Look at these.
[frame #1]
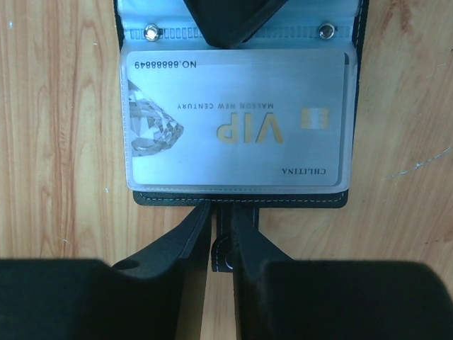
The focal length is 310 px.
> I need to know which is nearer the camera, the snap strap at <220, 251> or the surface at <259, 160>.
The surface at <259, 160>
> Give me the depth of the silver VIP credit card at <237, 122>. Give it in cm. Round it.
12 cm
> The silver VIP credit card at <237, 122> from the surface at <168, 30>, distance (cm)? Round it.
5 cm
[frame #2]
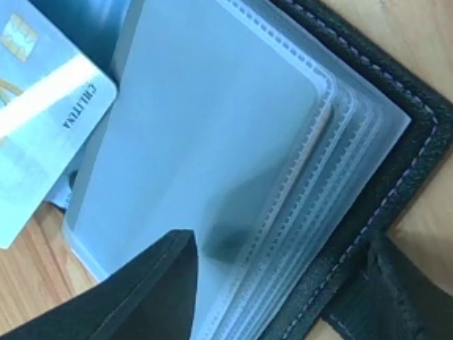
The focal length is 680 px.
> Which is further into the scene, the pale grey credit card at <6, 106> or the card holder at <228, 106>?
The pale grey credit card
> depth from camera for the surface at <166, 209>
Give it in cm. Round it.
16 cm
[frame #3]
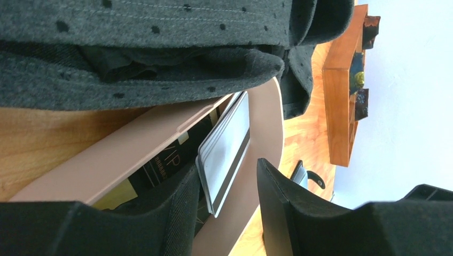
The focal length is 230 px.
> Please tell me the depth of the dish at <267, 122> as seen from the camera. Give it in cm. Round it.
20 cm
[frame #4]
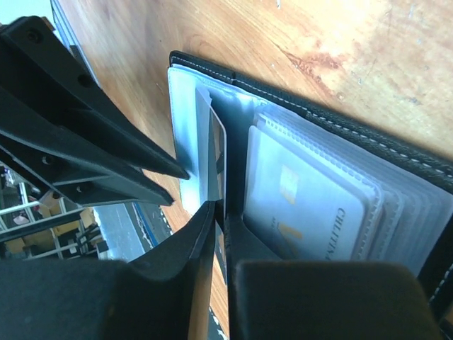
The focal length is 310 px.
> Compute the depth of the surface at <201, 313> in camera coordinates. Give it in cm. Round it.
11 cm
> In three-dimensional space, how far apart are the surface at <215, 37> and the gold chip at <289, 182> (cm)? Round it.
8 cm
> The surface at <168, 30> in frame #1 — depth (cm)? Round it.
12 cm
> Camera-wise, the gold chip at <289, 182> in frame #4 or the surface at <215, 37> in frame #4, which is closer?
The gold chip at <289, 182> in frame #4
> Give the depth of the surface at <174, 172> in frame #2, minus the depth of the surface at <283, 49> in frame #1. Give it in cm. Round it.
4 cm
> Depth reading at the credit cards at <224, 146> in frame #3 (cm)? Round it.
16 cm
